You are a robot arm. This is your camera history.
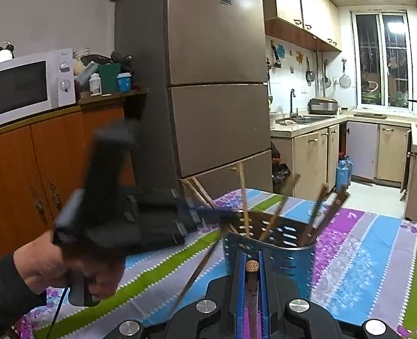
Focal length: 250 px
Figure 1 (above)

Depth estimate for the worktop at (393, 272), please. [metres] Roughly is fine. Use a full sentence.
The distance between the lens and the worktop at (393, 272) is 0.3 m.
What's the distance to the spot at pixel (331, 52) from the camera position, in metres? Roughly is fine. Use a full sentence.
Relative to the camera, the spot at pixel (331, 52) sits at a depth of 2.8 m.
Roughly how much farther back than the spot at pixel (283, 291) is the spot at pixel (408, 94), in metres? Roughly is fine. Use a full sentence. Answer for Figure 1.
The extra depth of the spot at pixel (408, 94) over the spot at pixel (283, 291) is 2.2 m.
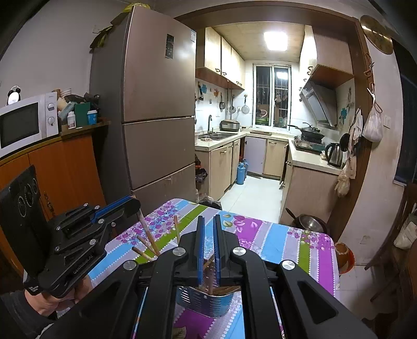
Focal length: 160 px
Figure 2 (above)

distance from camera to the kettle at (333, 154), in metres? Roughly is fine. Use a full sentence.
From the lens, the kettle at (333, 154) is about 1.1 m away.
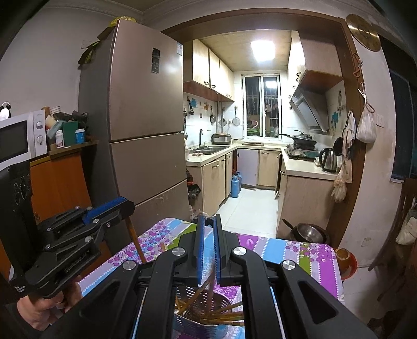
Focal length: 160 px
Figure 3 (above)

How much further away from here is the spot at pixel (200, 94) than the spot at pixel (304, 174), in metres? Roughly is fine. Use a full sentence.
Subtracting the depth of the spot at pixel (304, 174) from that of the spot at pixel (200, 94) gives 1.1 m.
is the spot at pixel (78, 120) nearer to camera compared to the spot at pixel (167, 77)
Yep.
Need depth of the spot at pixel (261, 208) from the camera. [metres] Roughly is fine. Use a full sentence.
From the lens, the spot at pixel (261, 208) is about 2.2 m away.
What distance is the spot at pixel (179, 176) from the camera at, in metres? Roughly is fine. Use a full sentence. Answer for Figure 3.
Looking through the camera, the spot at pixel (179, 176) is about 1.1 m away.
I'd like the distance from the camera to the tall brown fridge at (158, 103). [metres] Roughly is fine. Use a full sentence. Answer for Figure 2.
The range from the camera to the tall brown fridge at (158, 103) is 0.8 m.
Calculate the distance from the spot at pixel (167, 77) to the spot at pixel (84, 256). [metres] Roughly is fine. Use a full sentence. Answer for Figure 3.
Going straight from the spot at pixel (167, 77) to the spot at pixel (84, 256) covers 1.0 m.
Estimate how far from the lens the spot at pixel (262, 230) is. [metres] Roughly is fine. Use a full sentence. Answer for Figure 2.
The spot at pixel (262, 230) is at a depth of 0.6 m.
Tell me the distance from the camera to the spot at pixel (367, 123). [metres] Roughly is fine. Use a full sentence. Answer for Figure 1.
The camera depth at the spot at pixel (367, 123) is 2.4 m.
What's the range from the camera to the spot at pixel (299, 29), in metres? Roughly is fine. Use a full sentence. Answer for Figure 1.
The distance between the lens and the spot at pixel (299, 29) is 1.9 m.
